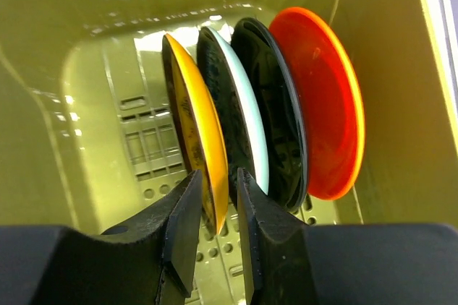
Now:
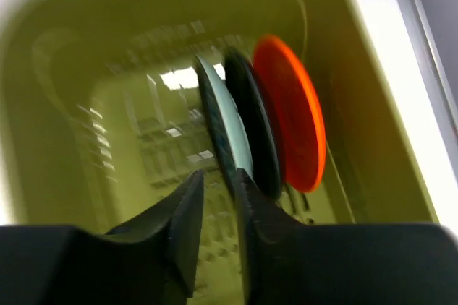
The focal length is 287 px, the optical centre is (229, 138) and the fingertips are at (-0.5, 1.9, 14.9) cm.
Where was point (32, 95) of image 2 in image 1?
out of view
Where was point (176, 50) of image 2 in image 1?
[172, 15]
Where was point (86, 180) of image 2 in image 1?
[58, 169]
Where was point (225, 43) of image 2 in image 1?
[233, 10]
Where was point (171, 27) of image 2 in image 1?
out of view
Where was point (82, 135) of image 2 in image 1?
[51, 114]
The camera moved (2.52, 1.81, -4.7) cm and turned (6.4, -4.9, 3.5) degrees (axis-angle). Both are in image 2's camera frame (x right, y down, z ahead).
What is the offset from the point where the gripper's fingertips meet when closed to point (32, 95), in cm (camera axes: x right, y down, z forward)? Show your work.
In image 1: out of view, so can't triangulate
Depth by eye ≈ 22.3 cm
Right of the camera ≈ -15.5 cm
Down from the camera ≈ -3.4 cm
From the fingertips = (right, down, depth) − fingertips = (-15.5, -3.4, 22.3) − (-0.5, 1.9, 14.9) = (-15.0, -5.3, 7.4) cm
Would the fingertips close on that exact spot? no
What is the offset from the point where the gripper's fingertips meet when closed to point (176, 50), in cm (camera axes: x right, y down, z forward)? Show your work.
In image 1: (172, 15)
Lens distortion: small
Corrected for the turn = (172, 15) rotated by (-6.4, 4.9, -3.5) degrees = (193, 55)
Parallax in x = 193 − 176 = 17 px
Pixels from centre = 193 − 229 = -36 px
Depth = (focal length × move right − pixels from centre × move ahead) ÷ parallax = (287 × 2.52 − (-36) × (-4.7)) ÷ 17 = (723.24 − 169.2) ÷ 17 = 554.04 ÷ 17 = 32.6 cm
Right of the camera = (x − centre x) × depth ÷ focal length = (176 − 229) × 32.6 ÷ 287 = -6.0 cm
Down from the camera = (y − centre y) × depth ÷ focal length = (50 − 138) × 32.6 ÷ 287 = -10.0 cm
From the fingertips = (right, down, depth) − fingertips = (-6.0, -10.0, 32.6) − (-0.5, 1.9, 14.9) = (-5.5, -11.9, 17.7) cm
Would the fingertips close on that exact spot? no
